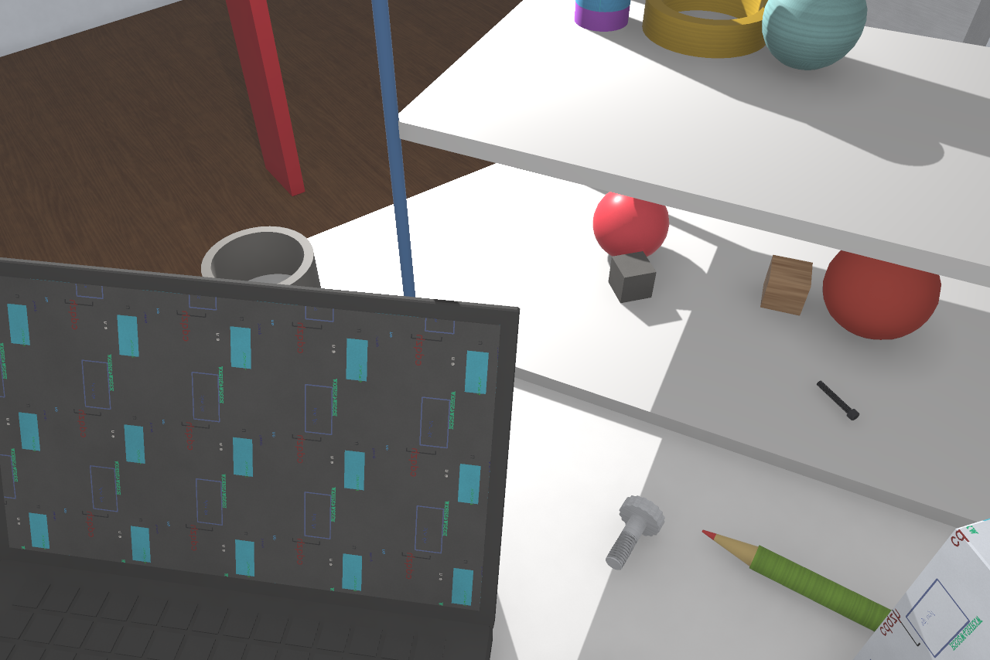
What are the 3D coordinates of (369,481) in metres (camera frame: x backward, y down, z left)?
(-0.443, 0.087, 0.072)

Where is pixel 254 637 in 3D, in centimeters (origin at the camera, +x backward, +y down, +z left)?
(-45.2, 18.0, 14.1)

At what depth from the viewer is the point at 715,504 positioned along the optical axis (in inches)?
20.96

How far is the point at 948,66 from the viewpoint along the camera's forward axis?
555 millimetres

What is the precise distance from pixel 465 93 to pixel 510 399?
225 mm

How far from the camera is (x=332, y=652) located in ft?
1.466

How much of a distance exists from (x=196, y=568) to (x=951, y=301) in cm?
62.8

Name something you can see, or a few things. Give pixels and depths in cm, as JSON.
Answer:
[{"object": "ball", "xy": [629, 225], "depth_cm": 65.3}, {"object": "bolt", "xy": [849, 411], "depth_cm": 56.6}]

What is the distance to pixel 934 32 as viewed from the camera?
1969mm

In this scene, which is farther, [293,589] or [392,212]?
[392,212]

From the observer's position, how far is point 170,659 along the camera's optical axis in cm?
44.3

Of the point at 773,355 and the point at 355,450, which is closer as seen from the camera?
the point at 355,450

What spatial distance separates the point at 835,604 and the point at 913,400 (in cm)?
19.4

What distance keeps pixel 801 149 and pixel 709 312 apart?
0.662 ft

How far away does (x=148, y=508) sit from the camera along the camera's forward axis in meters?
0.465

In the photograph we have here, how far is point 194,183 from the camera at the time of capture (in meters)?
2.395

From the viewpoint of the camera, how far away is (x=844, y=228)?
0.417 m
